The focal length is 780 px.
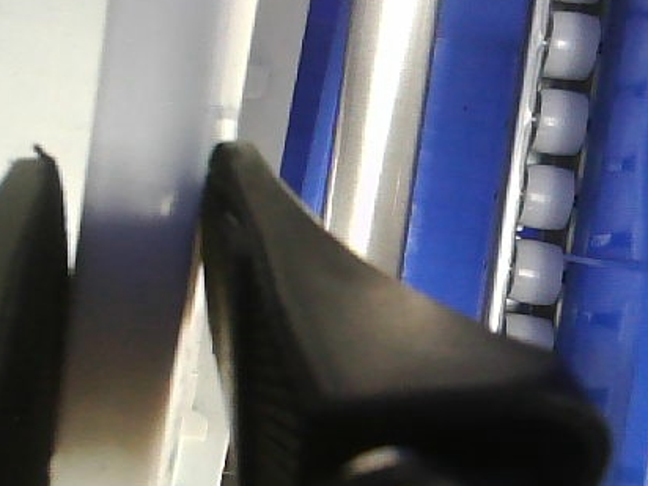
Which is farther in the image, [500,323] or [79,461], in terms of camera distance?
[500,323]

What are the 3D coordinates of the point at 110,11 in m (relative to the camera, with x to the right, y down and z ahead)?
(-0.028, -0.030, 0.104)

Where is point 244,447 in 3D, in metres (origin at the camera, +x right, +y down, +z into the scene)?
(-0.009, 0.024, 0.092)

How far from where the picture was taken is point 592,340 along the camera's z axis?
0.299 meters

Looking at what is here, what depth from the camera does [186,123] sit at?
0.108 m

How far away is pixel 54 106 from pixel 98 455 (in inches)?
8.04

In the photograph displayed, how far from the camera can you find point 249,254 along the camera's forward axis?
0.089 meters

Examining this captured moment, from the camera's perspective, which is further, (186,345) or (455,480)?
(186,345)

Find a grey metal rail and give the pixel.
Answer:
[382, 106]

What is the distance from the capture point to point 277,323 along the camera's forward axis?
0.239 ft

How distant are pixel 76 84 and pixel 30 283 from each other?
21.5cm

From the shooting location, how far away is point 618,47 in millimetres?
318

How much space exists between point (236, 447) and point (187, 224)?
0.108ft

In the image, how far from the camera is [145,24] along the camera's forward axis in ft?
0.336

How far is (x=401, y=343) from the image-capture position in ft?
0.217

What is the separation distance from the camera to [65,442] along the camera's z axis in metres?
0.102

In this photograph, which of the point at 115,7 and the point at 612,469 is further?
the point at 612,469

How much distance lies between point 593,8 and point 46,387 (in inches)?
12.21
